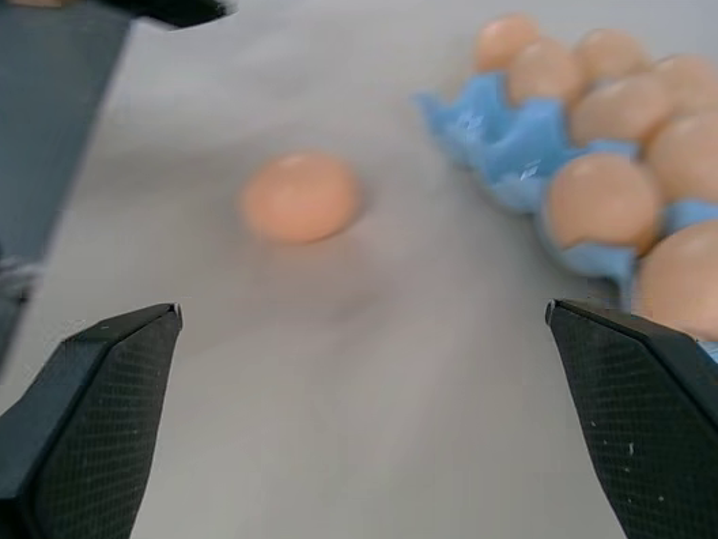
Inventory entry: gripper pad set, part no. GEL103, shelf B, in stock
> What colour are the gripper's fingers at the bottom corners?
The gripper's fingers are black.
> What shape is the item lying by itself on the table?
Rounded oval
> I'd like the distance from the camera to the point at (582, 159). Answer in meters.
The camera is 0.220 m from the point at (582, 159).
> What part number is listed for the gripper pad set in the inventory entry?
The part number listed is GEL103.
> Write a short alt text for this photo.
A brown egg sits on a pale surface between two dark gripper fingers, with a blue carton of eggs to the right.
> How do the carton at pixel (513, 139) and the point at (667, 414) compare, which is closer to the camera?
Going with the point at (667, 414).
